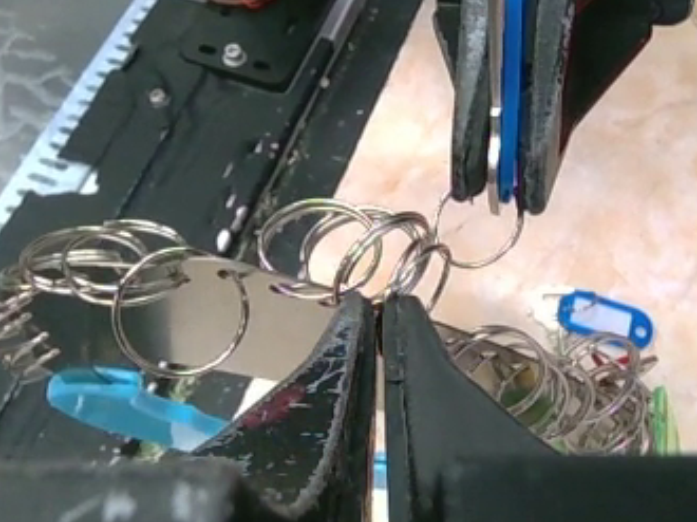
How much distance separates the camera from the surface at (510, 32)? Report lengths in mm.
The depth is 132 millimeters.
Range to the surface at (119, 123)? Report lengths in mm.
Roughly 473 millimeters.
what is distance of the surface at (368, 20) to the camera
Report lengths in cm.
51.4 centimeters.
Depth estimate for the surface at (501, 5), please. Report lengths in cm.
That's 13.0 centimeters.
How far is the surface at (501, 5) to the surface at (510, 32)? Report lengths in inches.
The distance is about 0.2 inches.
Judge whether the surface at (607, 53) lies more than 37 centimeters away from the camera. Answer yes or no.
No.
